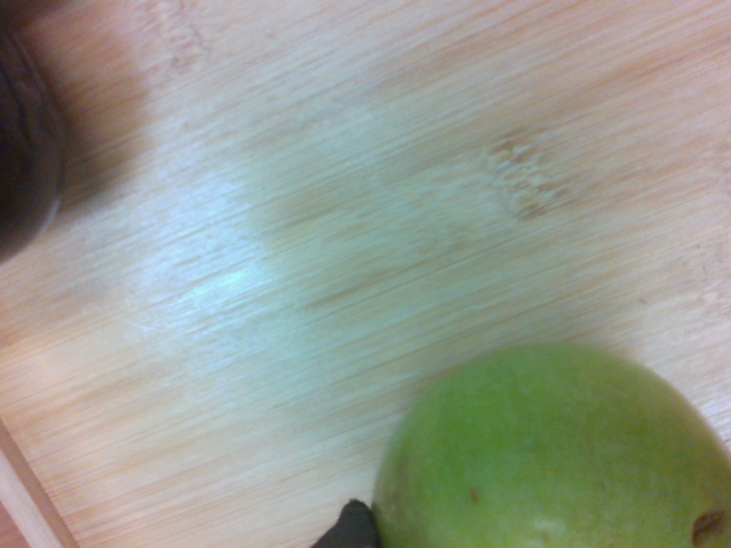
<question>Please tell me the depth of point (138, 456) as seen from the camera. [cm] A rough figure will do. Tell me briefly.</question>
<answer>The estimated depth of point (138, 456) from the camera is 17 centimetres.</answer>
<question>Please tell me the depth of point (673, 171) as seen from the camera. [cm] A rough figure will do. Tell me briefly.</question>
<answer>The estimated depth of point (673, 171) from the camera is 15 centimetres.</answer>
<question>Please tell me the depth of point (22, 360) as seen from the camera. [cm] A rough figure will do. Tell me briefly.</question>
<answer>The estimated depth of point (22, 360) from the camera is 16 centimetres.</answer>
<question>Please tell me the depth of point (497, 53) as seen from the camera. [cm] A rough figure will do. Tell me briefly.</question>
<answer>The estimated depth of point (497, 53) from the camera is 14 centimetres.</answer>
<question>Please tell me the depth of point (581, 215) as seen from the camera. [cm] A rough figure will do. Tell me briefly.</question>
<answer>The estimated depth of point (581, 215) from the camera is 15 centimetres.</answer>
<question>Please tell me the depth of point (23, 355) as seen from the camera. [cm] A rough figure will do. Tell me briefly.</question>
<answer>The estimated depth of point (23, 355) from the camera is 16 centimetres.</answer>
